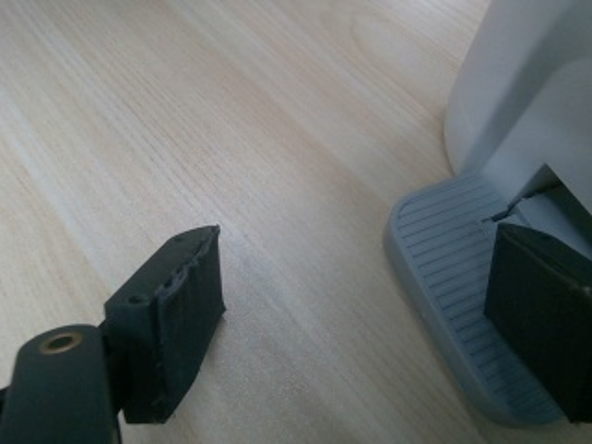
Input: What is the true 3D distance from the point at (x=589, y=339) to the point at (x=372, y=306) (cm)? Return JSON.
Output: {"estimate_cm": 6.0}
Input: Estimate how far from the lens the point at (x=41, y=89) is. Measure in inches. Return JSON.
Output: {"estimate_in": 5.8}
